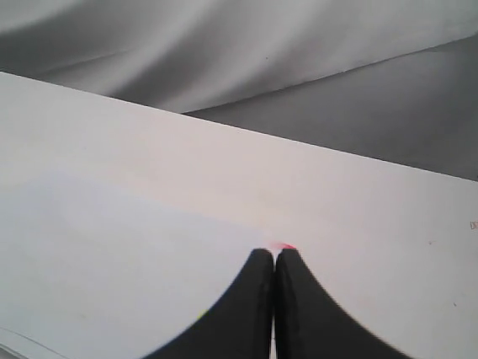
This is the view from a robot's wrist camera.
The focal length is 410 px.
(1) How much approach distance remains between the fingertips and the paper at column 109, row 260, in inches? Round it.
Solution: Approximately 11 in.
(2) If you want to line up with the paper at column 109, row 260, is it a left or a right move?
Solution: Looks like left.
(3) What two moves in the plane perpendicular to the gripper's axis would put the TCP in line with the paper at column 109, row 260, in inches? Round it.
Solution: It's 7 in to the left and 6 in down.
